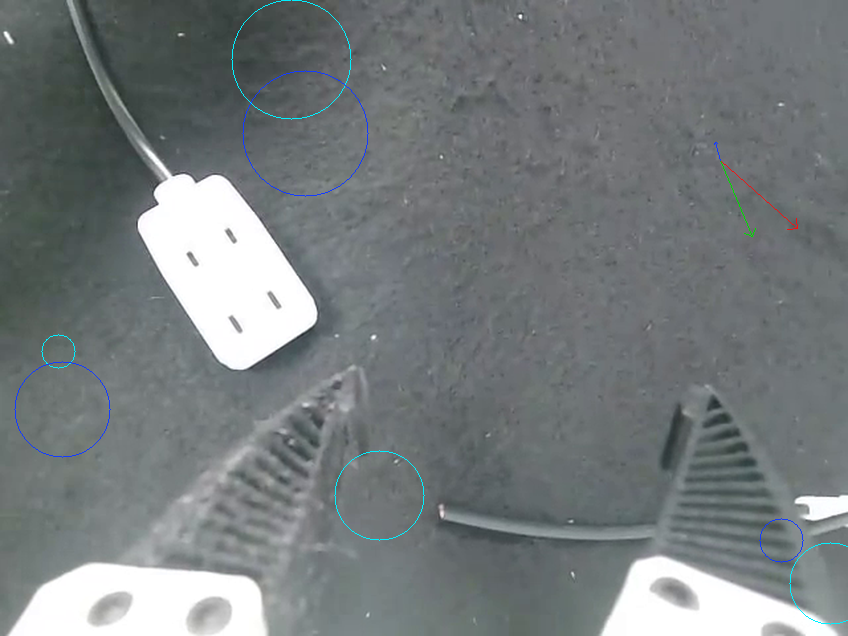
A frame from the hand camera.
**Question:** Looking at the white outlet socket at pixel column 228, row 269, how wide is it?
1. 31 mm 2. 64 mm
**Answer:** 1. 31 mm

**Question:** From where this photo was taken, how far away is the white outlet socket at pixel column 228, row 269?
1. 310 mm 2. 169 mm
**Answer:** 2. 169 mm

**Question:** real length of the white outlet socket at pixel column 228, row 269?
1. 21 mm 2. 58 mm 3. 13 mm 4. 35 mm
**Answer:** 2. 58 mm

